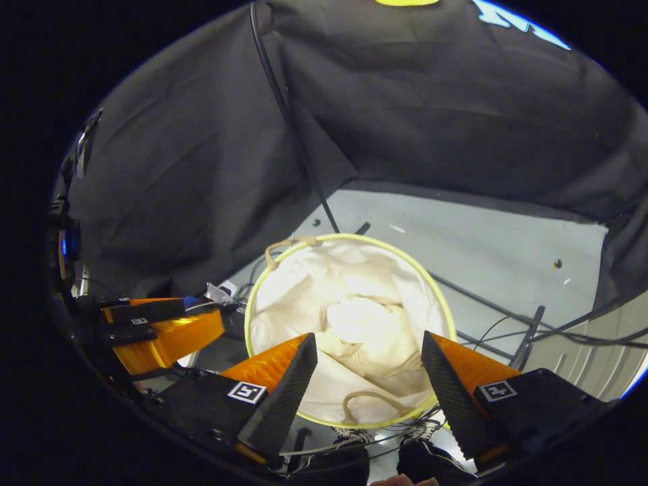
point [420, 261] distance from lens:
0.747 metres.
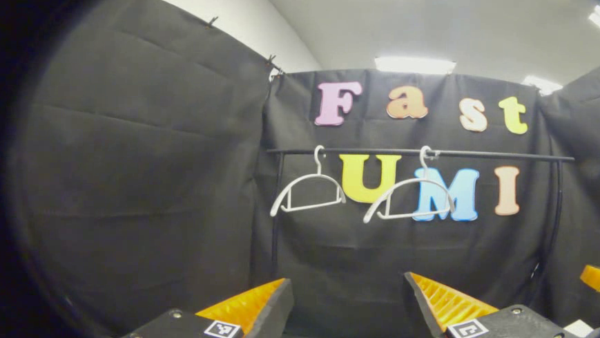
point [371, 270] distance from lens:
0.997 metres.
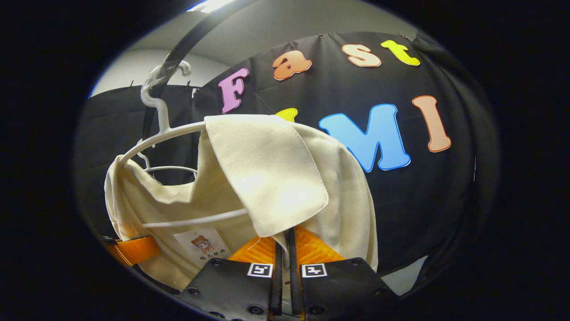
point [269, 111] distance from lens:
0.664 metres.
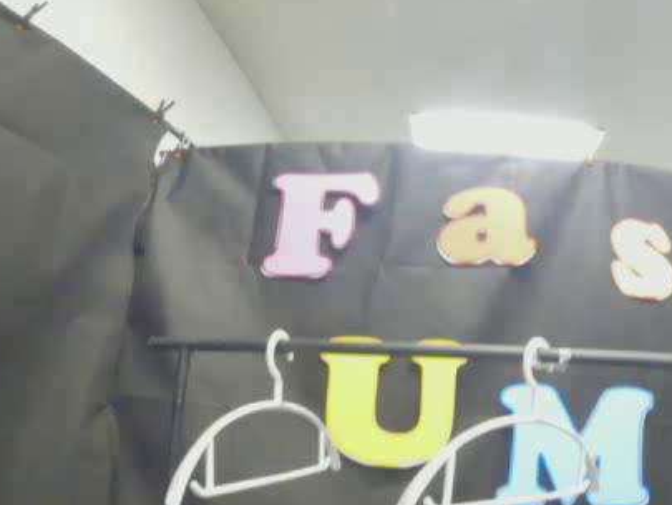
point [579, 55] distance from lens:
2.263 metres.
